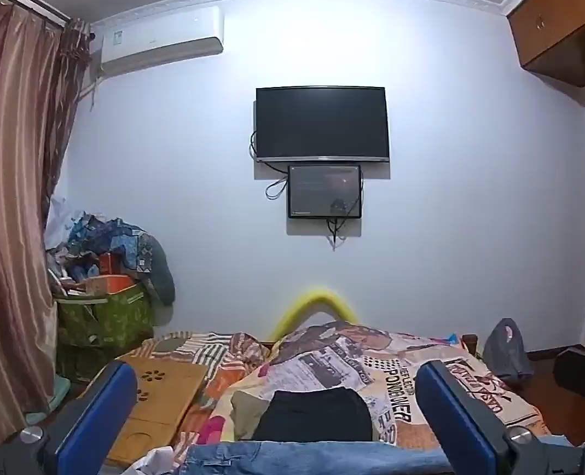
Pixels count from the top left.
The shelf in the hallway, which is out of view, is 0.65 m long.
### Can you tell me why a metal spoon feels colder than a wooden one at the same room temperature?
Metal conducts heat away from your skin faster than wood does.

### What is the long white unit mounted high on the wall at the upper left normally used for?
Cooling the room's air

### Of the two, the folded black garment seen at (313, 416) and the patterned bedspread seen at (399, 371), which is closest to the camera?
folded black garment

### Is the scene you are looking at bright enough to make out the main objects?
Yes, the room is lit well enough for the main objects to be seen clearly.

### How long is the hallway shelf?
0.65 m

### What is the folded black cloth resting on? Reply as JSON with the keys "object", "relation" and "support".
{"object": "folded black cloth", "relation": "on", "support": "bed"}

